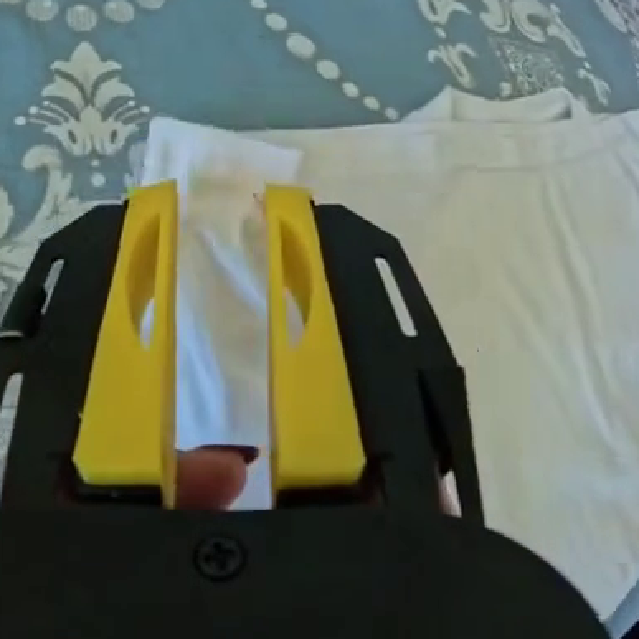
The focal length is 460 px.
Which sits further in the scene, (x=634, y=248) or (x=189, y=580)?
(x=634, y=248)

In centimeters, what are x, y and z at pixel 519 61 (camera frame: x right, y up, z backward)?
(20.3, 22.9, -38.2)

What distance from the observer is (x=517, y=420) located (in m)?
0.30

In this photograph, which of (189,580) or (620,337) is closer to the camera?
(189,580)

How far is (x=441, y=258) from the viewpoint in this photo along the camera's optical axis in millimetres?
288

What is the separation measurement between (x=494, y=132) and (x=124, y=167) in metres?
0.27

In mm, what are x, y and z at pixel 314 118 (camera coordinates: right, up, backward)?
(0, 122, -267)

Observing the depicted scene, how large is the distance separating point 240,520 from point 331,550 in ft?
0.04

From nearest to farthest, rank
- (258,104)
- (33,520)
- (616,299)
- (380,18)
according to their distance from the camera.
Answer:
(33,520) < (258,104) < (380,18) < (616,299)

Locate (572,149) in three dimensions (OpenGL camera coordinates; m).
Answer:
(0.237, 0.139, -0.378)

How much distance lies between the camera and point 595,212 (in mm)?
379

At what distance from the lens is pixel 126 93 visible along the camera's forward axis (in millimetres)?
215

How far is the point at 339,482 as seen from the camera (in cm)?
7.1

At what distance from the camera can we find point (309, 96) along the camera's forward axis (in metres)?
0.27

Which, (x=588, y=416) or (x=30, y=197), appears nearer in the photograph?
(x=30, y=197)

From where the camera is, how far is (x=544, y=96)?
377 mm

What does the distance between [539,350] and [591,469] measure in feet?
0.36

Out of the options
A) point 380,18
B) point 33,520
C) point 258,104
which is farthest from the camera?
point 380,18

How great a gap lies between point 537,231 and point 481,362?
117mm

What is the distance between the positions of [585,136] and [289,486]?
18.22 inches

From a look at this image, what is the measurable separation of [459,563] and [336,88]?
11.19 inches

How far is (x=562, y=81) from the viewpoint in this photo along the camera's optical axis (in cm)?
41.3

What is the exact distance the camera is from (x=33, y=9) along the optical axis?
19.1 centimetres
